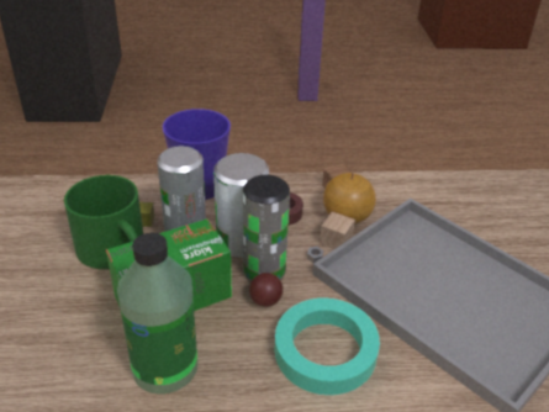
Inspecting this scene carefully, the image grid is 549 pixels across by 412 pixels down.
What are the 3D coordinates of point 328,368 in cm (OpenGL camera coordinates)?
(5.6, -16.6, -62.8)

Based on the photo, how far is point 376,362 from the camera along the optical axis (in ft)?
2.18

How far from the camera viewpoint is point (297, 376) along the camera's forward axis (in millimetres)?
629

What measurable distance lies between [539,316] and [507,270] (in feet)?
0.26

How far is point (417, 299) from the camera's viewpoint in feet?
2.41

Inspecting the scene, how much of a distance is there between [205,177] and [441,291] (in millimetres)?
348

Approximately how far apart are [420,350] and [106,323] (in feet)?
1.15

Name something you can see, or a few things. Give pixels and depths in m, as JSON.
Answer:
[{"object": "cube", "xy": [336, 231], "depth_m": 0.784}, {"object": "mug", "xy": [103, 228], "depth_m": 0.727}, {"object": "bottle", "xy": [158, 317], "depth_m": 0.560}]

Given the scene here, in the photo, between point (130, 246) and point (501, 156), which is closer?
point (130, 246)

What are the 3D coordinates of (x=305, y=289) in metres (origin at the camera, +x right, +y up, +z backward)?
(0.038, -0.101, -0.747)

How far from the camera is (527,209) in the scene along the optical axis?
883mm

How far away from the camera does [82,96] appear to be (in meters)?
2.15

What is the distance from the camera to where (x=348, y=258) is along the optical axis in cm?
78.7

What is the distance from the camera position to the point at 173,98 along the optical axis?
7.806 ft

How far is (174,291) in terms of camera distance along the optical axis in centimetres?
56.2

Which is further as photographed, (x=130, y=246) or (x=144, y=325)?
(x=130, y=246)

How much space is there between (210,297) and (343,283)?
0.518ft
